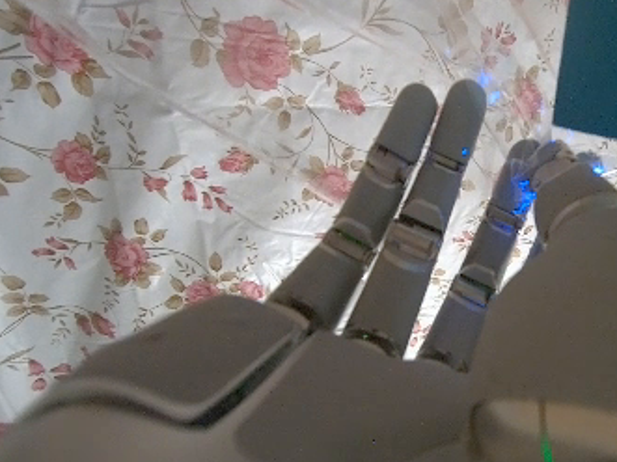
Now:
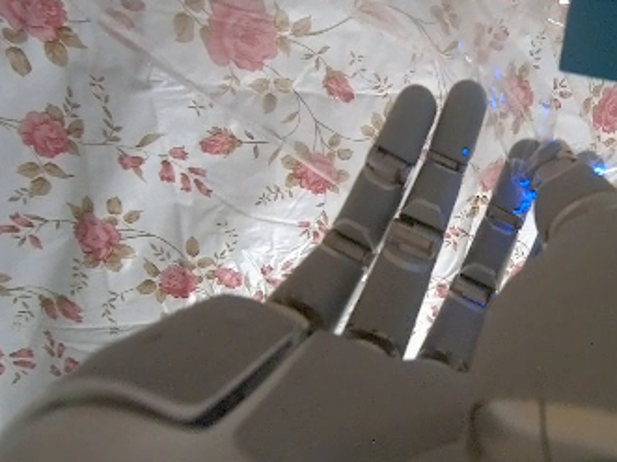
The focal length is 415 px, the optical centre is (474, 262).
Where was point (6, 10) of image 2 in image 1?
[36, 47]
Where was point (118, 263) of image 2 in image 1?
[146, 280]
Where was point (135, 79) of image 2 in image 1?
[156, 104]
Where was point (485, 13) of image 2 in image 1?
[491, 20]
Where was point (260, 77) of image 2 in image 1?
[274, 95]
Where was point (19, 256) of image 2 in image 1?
[56, 277]
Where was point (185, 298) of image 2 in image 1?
hidden
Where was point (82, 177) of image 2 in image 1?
[111, 200]
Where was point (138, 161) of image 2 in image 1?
[162, 182]
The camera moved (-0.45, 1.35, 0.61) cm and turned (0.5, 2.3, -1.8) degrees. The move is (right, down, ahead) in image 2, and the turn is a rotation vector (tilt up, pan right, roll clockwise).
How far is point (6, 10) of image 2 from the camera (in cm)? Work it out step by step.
In image 1: (36, 47)
Lens distortion: small, but non-square pixels can throw off triangulation
Depth ≈ 43.5 cm
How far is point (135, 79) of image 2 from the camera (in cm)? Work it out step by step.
In image 1: (156, 104)
Lens distortion: small, but non-square pixels can throw off triangulation
Depth ≈ 48.8 cm
